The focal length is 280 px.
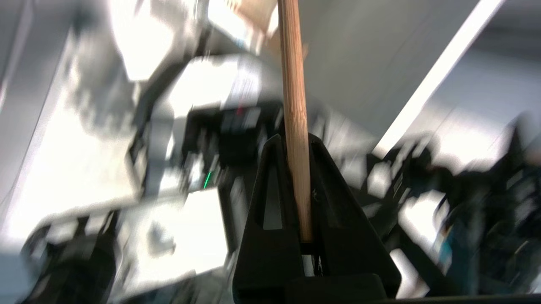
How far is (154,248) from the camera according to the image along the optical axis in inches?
18.08

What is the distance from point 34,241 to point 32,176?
21.20 inches

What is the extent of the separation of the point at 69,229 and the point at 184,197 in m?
0.172

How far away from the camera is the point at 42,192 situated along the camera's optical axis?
2.770ft

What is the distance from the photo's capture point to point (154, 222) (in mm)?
452

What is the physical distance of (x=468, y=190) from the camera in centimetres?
49.8

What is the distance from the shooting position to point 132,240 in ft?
1.467

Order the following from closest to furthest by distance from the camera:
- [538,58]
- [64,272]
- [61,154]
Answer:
[64,272] < [538,58] < [61,154]

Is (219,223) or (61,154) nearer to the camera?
(219,223)

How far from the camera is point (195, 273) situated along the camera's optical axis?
488 mm

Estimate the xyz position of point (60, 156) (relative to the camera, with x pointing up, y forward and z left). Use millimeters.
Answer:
(-2, 816, 622)

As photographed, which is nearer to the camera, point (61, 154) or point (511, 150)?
point (511, 150)

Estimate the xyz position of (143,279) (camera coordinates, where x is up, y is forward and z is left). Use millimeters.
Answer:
(-211, 464, 213)

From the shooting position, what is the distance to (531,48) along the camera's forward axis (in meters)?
0.559

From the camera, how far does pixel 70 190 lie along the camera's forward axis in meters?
0.869

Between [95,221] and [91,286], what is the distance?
0.328ft

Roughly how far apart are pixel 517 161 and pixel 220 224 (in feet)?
1.654

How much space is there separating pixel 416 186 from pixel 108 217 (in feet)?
1.958

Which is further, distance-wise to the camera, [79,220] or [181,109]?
[181,109]

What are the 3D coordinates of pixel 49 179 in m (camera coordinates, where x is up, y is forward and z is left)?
(-0.072, 0.834, 0.671)

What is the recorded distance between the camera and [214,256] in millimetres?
487

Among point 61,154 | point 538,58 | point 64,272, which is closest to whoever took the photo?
point 64,272

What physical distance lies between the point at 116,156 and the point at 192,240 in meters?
0.550
